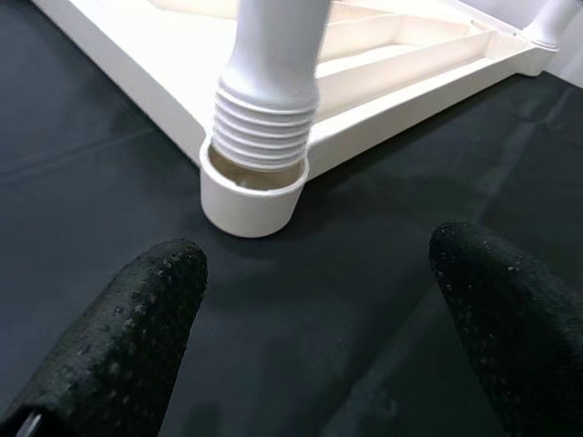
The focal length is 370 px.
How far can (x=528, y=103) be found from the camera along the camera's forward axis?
42.6 cm

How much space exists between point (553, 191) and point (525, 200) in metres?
0.044

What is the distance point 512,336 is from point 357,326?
0.107 m

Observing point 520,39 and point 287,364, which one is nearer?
point 287,364

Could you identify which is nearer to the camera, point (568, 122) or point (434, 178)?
point (434, 178)

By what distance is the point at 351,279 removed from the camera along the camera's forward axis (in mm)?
190

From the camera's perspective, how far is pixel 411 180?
10.34 inches

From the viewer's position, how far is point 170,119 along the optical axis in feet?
0.712

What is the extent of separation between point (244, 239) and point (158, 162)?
0.232 feet

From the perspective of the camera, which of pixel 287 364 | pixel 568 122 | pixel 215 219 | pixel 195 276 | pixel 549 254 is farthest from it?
pixel 568 122

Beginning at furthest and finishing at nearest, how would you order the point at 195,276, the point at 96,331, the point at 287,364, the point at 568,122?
the point at 568,122
the point at 287,364
the point at 195,276
the point at 96,331

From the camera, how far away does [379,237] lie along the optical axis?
0.216 m

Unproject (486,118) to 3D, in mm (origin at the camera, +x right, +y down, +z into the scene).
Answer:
(189, -95, 360)

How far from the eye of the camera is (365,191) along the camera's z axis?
9.52 inches

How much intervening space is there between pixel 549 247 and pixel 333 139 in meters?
0.170

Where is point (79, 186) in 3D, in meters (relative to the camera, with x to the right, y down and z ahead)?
(-0.109, -0.015, 0.188)

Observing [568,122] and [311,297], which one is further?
[568,122]

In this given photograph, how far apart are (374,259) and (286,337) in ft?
0.228

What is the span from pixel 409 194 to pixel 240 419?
17.6 centimetres

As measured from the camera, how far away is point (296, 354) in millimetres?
157

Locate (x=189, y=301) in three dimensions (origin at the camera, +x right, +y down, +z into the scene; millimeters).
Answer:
(-25, 20, 87)

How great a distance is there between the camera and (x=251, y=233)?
18.9 cm

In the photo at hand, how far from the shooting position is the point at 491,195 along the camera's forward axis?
27.9 centimetres
